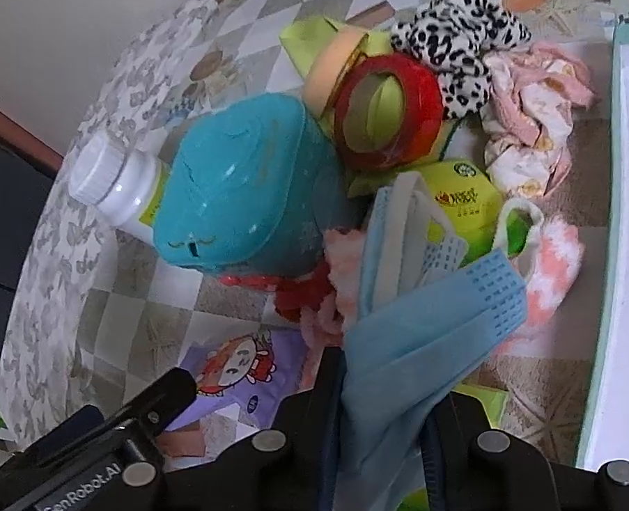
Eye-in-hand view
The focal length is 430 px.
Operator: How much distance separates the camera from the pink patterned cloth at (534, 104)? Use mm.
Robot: 169
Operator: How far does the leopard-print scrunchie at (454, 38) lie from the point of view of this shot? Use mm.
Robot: 163
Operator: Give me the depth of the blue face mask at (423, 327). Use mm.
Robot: 96
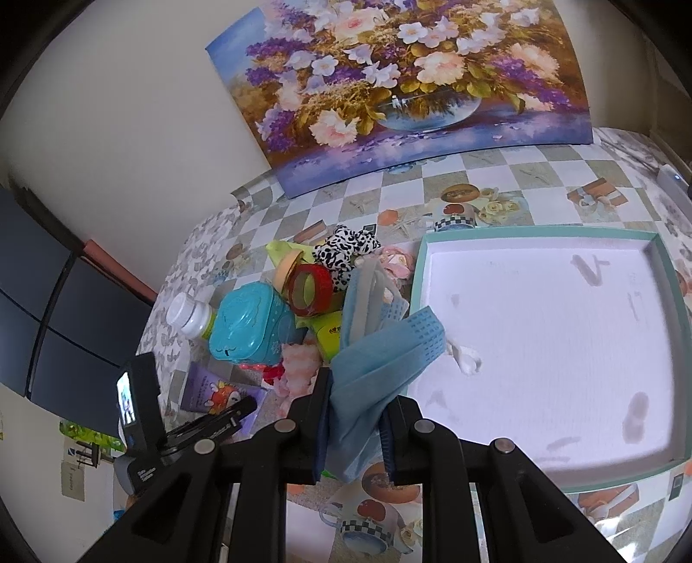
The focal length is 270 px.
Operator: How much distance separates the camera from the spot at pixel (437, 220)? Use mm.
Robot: 305
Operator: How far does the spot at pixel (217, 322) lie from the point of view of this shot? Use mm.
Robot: 263
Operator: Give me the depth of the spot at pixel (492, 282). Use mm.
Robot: 234
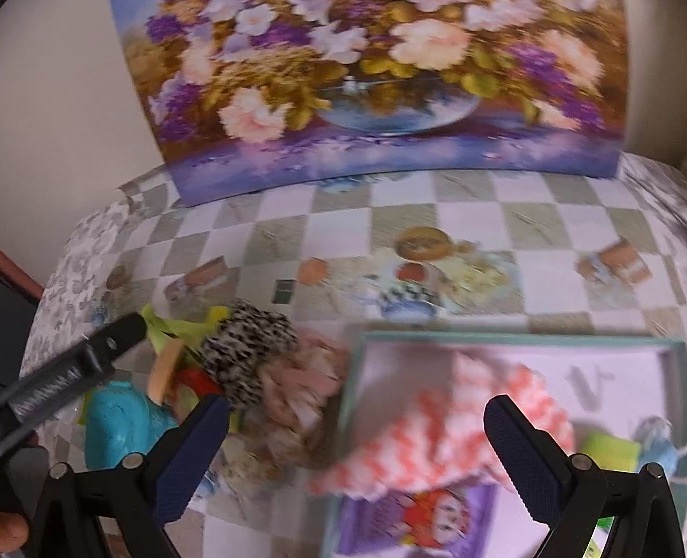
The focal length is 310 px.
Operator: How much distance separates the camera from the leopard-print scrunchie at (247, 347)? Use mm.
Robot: 195
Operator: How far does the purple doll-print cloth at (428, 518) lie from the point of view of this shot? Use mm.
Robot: 135
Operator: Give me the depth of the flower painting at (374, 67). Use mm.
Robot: 256
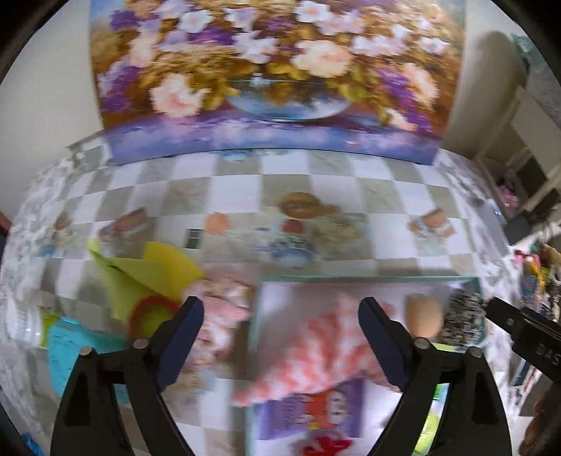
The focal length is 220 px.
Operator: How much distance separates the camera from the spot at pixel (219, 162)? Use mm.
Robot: 291
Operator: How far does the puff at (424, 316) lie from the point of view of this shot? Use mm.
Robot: 191
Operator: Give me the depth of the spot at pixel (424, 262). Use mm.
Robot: 237
